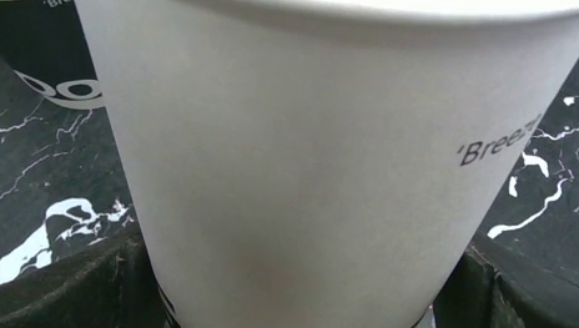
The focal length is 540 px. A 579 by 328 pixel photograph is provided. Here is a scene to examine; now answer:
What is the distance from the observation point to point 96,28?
0.205 feet

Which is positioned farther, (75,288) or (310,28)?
(75,288)

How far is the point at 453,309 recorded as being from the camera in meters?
0.120

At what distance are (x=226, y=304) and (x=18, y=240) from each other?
0.191m

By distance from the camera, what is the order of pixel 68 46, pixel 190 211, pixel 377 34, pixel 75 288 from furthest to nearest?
1. pixel 68 46
2. pixel 75 288
3. pixel 190 211
4. pixel 377 34

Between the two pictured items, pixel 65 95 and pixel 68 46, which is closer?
pixel 68 46

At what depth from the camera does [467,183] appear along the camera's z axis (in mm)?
70

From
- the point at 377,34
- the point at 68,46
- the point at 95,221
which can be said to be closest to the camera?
the point at 377,34

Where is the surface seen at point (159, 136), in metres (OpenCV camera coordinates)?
(-0.016, -0.003, 0.068)

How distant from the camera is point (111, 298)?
117 mm

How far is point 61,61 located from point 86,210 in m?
0.068

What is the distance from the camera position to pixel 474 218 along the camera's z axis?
8.5 centimetres

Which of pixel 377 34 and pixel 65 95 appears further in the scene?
pixel 65 95

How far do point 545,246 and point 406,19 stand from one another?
0.248 meters

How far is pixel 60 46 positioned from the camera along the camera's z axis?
22.2cm

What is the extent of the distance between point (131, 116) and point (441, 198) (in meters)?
0.041

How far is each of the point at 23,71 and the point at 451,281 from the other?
8.11 inches

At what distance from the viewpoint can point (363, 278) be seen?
0.270 ft

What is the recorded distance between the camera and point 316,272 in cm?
8.0

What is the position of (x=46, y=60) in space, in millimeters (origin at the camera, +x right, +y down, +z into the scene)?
(-100, -43, 231)

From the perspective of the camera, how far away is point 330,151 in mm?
60

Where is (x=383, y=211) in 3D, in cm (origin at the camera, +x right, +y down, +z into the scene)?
(1.2, 0.6, 6.9)

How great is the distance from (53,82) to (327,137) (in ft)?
0.728
